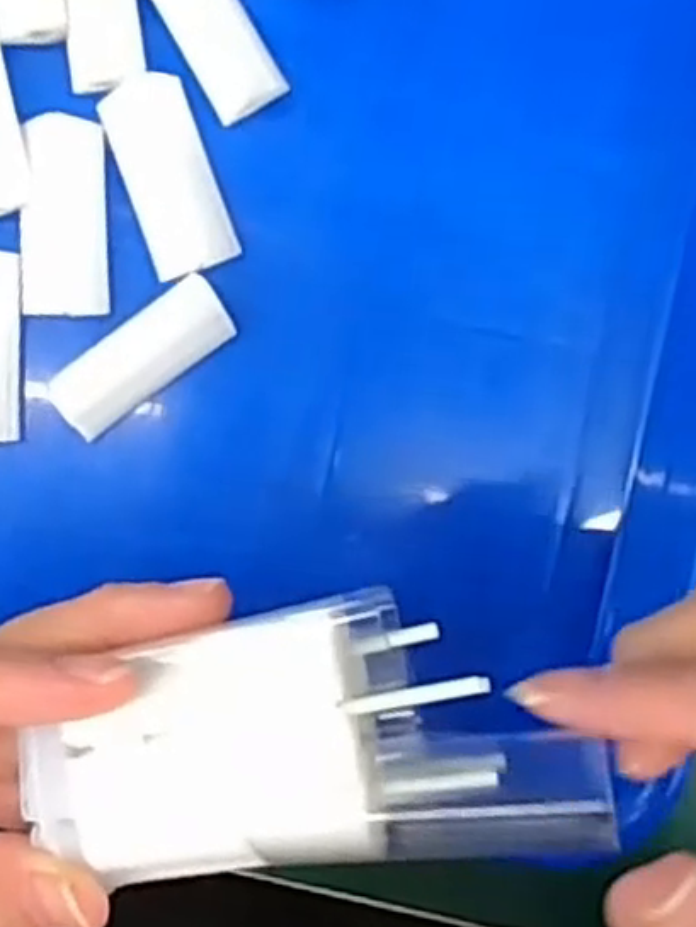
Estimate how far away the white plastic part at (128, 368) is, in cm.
27.1
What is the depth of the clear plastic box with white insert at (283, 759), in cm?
17.7
